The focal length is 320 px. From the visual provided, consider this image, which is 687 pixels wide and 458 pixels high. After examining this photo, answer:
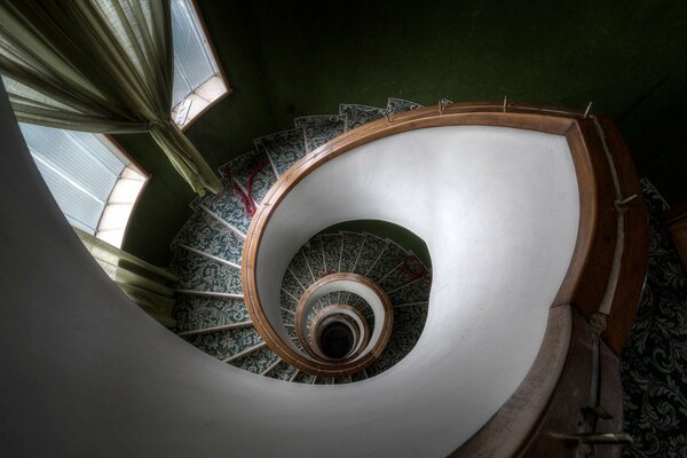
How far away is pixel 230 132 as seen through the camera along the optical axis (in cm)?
321

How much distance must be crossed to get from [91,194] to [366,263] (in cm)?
327

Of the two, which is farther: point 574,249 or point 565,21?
point 565,21

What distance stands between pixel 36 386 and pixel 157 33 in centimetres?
214

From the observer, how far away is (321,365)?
317 centimetres

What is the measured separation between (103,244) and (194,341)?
4.27 feet

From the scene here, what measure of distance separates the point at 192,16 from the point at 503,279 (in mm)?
2778

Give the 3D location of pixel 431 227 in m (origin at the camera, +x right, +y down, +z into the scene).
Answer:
(0.65, -0.01, 2.34)

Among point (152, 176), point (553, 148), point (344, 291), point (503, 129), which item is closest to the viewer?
point (553, 148)

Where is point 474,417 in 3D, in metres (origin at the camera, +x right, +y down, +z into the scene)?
(0.31, 0.44, 0.74)

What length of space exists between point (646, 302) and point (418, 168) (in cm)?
138

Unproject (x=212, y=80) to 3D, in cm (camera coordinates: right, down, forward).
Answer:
(-122, -138, 295)

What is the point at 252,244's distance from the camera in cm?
261

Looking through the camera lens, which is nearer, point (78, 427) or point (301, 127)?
point (78, 427)

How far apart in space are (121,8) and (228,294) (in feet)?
7.63

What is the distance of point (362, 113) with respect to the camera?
10.5 ft

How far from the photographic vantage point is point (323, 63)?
285 cm

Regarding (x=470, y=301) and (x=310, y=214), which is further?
(x=310, y=214)

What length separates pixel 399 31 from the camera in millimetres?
2471

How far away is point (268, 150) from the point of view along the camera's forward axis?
355cm

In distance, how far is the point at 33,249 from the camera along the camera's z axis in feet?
2.20

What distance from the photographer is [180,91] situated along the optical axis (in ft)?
9.29

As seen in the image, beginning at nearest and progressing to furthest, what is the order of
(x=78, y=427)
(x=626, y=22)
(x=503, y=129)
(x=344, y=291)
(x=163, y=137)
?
(x=78, y=427) < (x=503, y=129) < (x=626, y=22) < (x=163, y=137) < (x=344, y=291)
